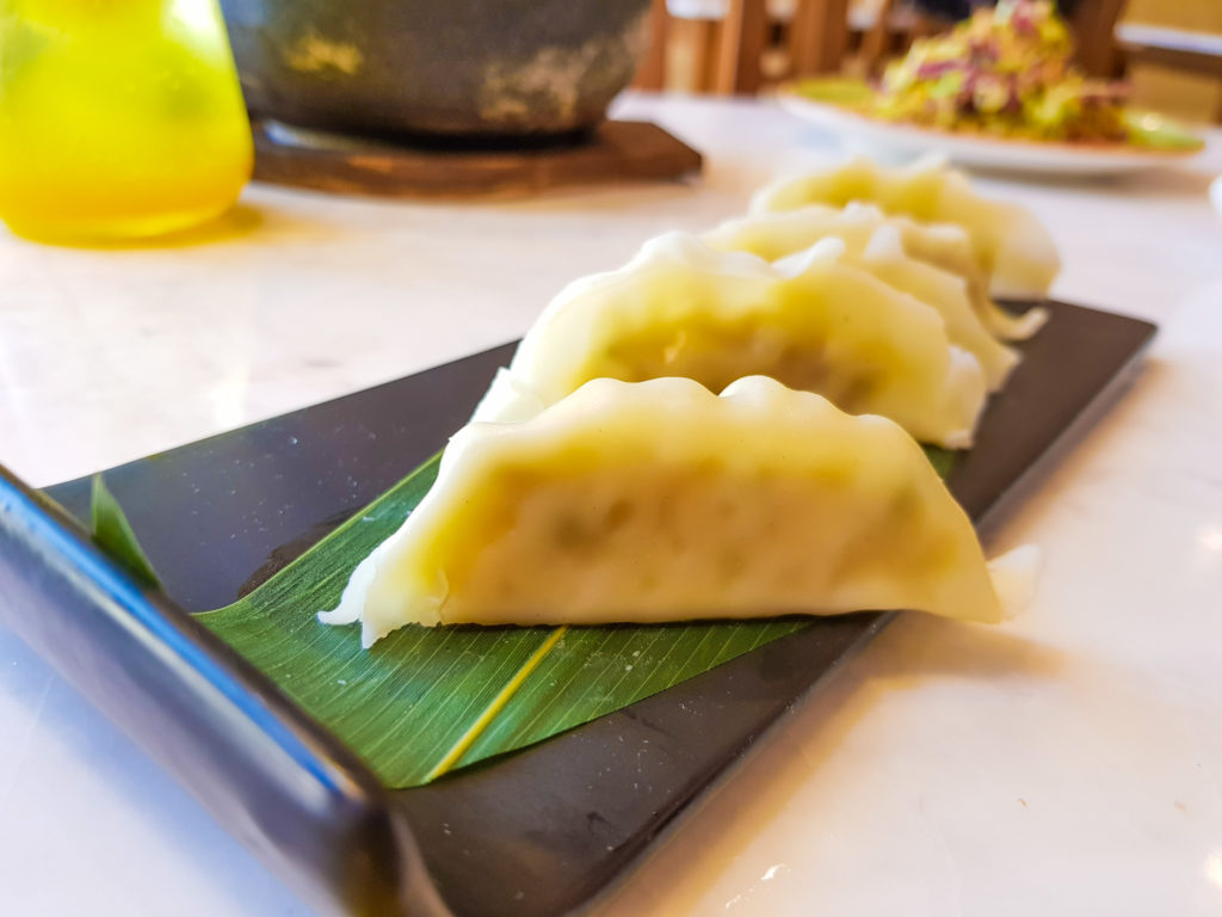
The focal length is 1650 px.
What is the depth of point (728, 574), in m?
0.22
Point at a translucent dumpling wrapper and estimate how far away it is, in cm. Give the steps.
Pixel: (677, 518)
Edge pixels: (355, 572), (1029, 558)
Size in the image = sqrt((1029 - 355)^2 + (572 - 558)^2) = 674 px
True size ≈ 9.0 cm
Depth = focal length * true size / size in the image = 1650 * 9.0 / 674 = 22.0 cm
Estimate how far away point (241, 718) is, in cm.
15.5
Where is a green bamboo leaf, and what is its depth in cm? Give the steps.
Pixel: (455, 669)
Edge pixels: (204, 620), (803, 626)
Size in the image = sqrt((803 - 204)^2 + (626 - 620)^2) = 599 px
True size ≈ 7.3 cm
Depth = focal length * true size / size in the image = 1650 * 7.3 / 599 = 20.1 cm
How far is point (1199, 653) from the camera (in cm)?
23.1
